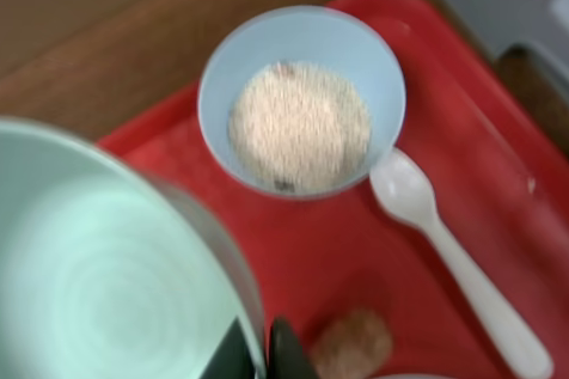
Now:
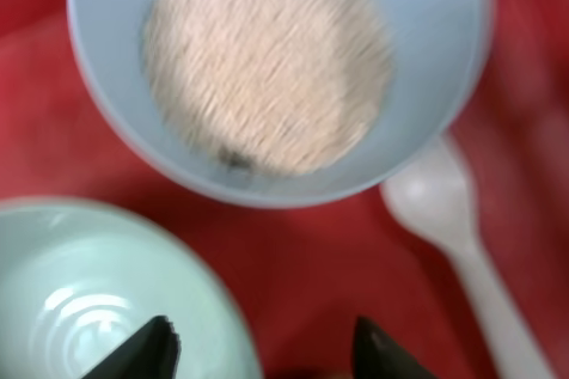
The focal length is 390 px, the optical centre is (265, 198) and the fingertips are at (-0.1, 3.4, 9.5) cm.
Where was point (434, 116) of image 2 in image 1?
[389, 136]
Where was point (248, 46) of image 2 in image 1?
[285, 123]
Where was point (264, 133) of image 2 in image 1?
[298, 169]
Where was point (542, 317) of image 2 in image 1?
[497, 271]
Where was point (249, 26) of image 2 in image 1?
[284, 114]
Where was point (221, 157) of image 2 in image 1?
[276, 186]
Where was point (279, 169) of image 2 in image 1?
[310, 188]
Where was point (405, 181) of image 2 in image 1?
[385, 184]
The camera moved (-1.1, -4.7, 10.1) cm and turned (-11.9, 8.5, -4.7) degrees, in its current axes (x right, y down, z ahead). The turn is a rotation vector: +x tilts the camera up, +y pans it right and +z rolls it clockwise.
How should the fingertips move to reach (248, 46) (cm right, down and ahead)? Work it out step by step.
Same point in image 1: (285, 123)
Lens distortion: small, but the parallax is too slight for a reliable depth
Estimated depth ≈ 13.4 cm
Right of the camera = (x − centre x) × depth ÷ focal length = (248 − 265) × 13.4 ÷ 390 = -0.6 cm
Down from the camera = (y − centre y) × depth ÷ focal length = (46 − 198) × 13.4 ÷ 390 = -5.2 cm
Offset = (right, down, depth) − fingertips = (-0.6, -5.2, 13.4) − (-0.1, 3.4, 9.5) = (-0.5, -8.6, 3.9) cm
Is that point where the fingertips would close? no
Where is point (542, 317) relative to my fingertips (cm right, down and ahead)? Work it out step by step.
Same point in image 1: (497, 271)
Lens distortion: small
Corrected for the turn = (497, 271) rotated by (11.9, -8.5, 4.7) degrees = (418, 202)
Shift in x = 418 − 542 = -124 px
Pixels from centre = 418 − 265 = 153 px
Depth = (focal length × move right − pixels from centre × move ahead) ÷ shift = (390 × (-1.1) − 153 × 10.1) ÷ (-124) = (-429 − 1545.3) ÷ (-124) = -1974.3 ÷ (-124) = 15.9 cm
Right of the camera = (x − centre x) × depth ÷ focal length = (542 − 265) × 15.9 ÷ 390 = 11.3 cm
Down from the camera = (y − centre y) × depth ÷ focal length = (317 − 198) × 15.9 ÷ 390 = 4.9 cm
Offset = (right, down, depth) − fingertips = (11.3, 4.9, 15.9) − (-0.1, 3.4, 9.5) = (11.4, 1.5, 6.4) cm
Is that point where the fingertips would close? no
